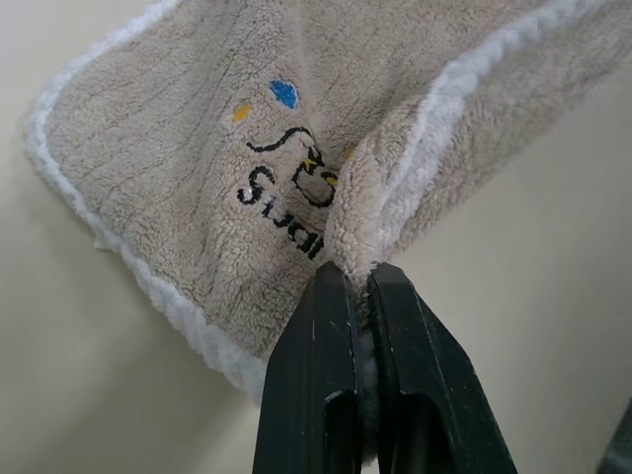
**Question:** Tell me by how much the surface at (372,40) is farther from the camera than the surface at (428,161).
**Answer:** 2.5 cm

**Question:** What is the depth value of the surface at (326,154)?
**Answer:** 12.2 cm

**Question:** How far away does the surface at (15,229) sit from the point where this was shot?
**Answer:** 12.5 cm

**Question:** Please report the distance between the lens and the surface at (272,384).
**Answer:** 6.0 cm

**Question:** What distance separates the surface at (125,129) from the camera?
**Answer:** 12.7 cm

